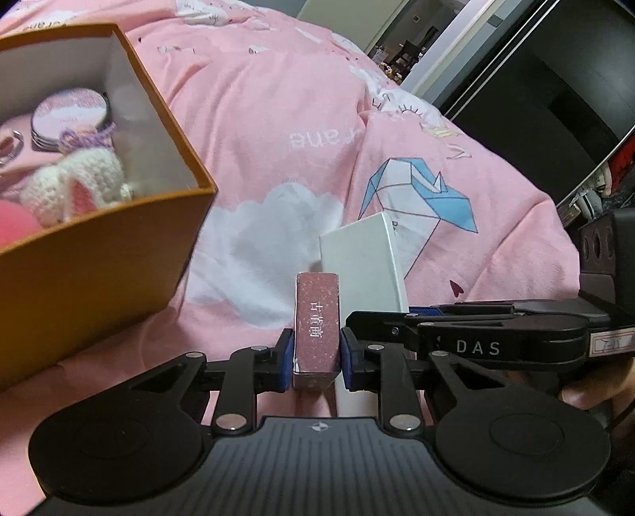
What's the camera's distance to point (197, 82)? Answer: ~0.260 m
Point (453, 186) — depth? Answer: ~0.243 m
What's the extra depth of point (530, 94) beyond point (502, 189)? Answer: ~0.992 m
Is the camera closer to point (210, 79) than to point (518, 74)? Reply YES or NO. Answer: YES
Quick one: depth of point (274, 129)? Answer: ~0.247 m
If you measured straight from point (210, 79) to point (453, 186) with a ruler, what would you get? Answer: ~0.275 m
